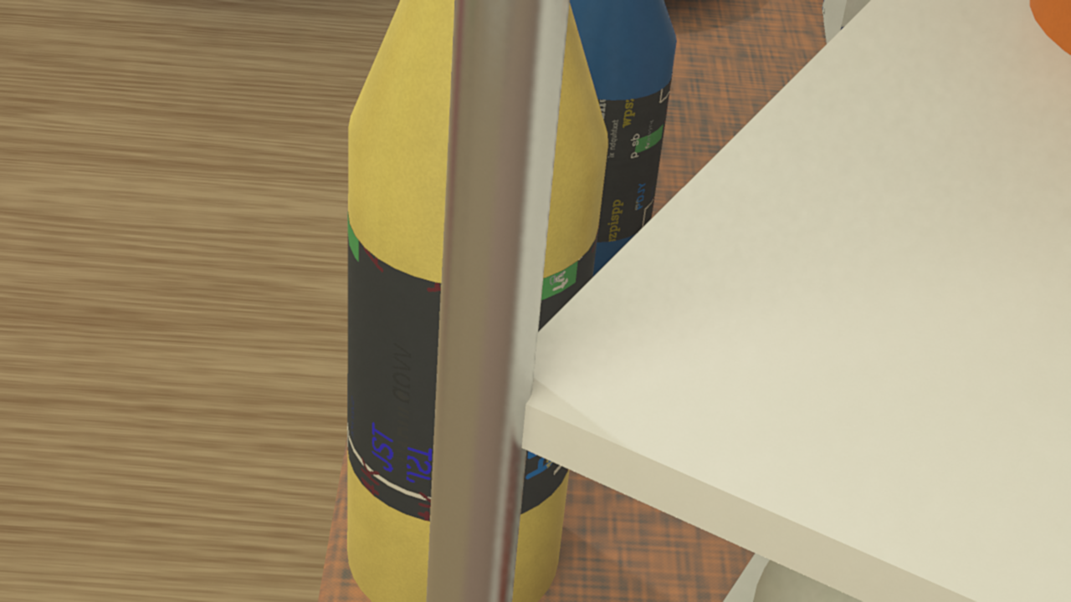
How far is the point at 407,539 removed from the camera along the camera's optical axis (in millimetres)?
397

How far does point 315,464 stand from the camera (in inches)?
56.35

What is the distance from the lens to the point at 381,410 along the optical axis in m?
0.377

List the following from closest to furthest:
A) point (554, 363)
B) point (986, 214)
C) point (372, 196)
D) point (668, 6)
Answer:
point (554, 363) → point (986, 214) → point (372, 196) → point (668, 6)

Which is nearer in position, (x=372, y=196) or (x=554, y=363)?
(x=554, y=363)

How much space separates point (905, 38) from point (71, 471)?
47.78 inches

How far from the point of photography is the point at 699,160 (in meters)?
0.621

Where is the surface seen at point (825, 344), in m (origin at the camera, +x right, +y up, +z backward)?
(0.043, -0.007, -0.228)

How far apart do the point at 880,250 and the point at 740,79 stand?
1.444 ft

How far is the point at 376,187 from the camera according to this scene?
1.120 feet

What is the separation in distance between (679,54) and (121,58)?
147.3 cm

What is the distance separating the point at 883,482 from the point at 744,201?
68 millimetres

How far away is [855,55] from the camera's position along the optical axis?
0.305 metres

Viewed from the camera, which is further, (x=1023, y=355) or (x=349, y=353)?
(x=349, y=353)

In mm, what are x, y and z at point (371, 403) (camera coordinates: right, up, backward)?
(-41, -25, -380)

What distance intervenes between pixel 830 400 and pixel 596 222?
0.491 ft

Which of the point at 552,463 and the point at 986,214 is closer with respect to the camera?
the point at 986,214

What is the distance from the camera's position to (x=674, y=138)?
63.4 centimetres

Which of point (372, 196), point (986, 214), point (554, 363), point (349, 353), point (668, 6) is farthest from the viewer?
point (668, 6)

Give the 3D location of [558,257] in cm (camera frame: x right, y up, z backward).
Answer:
(0.5, 1.0, -35.0)

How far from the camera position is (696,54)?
69.5 centimetres

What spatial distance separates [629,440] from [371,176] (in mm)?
150

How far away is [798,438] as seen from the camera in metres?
0.211
